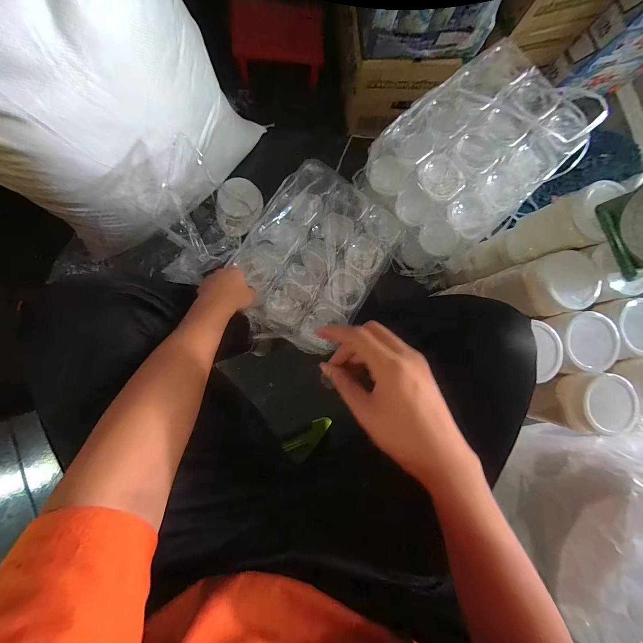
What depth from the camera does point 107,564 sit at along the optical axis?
0.159 metres

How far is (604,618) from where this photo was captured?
1.286 feet

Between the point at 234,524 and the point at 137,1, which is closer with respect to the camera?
the point at 234,524

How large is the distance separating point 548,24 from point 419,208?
0.601 meters

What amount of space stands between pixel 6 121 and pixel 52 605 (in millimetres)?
530

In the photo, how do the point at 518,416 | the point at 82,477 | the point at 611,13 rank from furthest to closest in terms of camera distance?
the point at 611,13 → the point at 518,416 → the point at 82,477

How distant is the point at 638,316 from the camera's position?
0.446m

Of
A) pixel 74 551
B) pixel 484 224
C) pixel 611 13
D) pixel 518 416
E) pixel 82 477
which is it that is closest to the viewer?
pixel 74 551

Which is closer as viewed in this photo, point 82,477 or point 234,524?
point 82,477

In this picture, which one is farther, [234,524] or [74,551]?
[234,524]

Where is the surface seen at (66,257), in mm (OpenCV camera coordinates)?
(-579, -145, 647)

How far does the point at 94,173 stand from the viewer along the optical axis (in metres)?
0.447

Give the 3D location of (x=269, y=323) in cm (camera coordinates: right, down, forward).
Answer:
(-11.3, 0.3, 62.5)

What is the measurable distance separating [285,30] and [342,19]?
15.0 centimetres

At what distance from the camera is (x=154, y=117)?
0.485m

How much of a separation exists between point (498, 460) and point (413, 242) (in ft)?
1.861

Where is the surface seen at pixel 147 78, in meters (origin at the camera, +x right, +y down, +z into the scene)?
(-0.276, -0.387, 0.453)

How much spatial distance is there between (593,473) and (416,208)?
0.560 metres

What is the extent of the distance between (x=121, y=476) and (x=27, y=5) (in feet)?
1.713

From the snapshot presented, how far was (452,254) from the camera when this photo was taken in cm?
65.0

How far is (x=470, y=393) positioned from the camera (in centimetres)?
38.9

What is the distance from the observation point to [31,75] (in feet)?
1.153

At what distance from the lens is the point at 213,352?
1.065 feet
